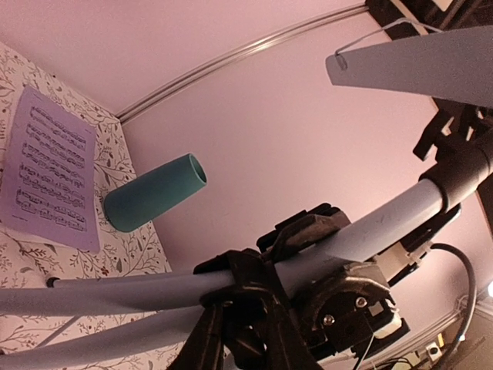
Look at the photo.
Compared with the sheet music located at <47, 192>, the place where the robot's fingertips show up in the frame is lower.
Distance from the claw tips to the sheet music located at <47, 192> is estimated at 16 in.
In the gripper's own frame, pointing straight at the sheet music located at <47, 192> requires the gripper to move down.
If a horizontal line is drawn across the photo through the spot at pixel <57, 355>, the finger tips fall above it.
